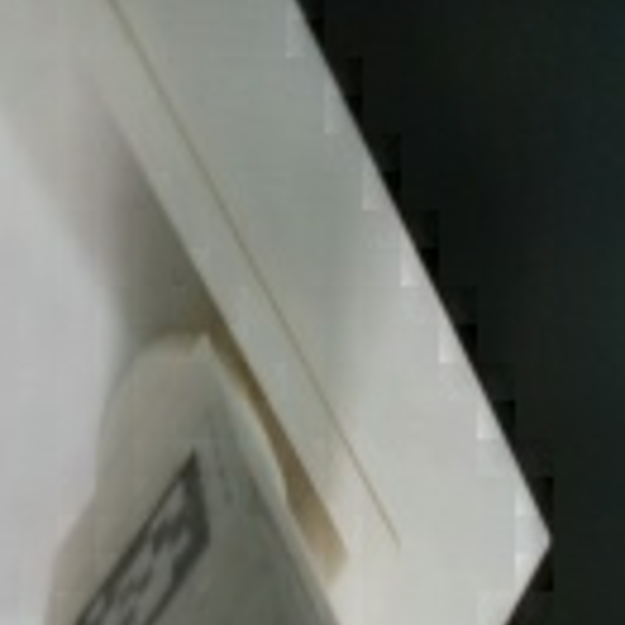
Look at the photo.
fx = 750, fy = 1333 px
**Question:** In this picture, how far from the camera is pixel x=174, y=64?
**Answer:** 0.112 metres

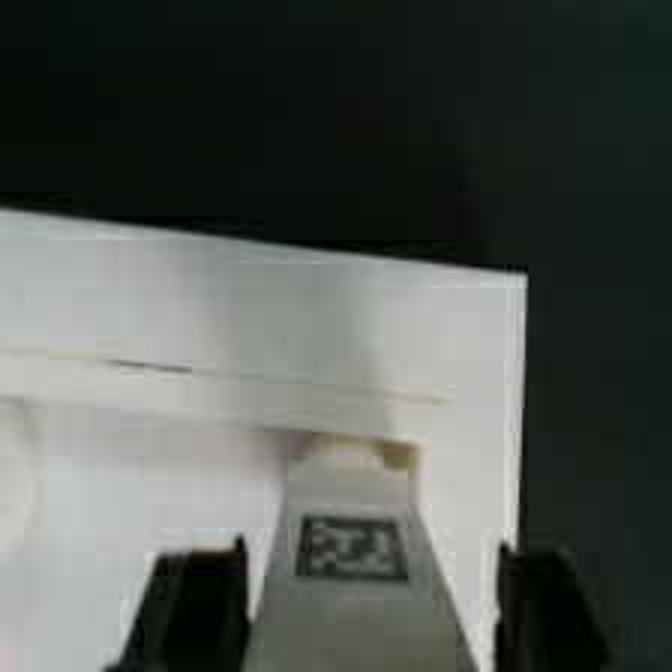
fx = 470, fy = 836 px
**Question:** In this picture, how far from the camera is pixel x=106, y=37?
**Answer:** 0.147 metres

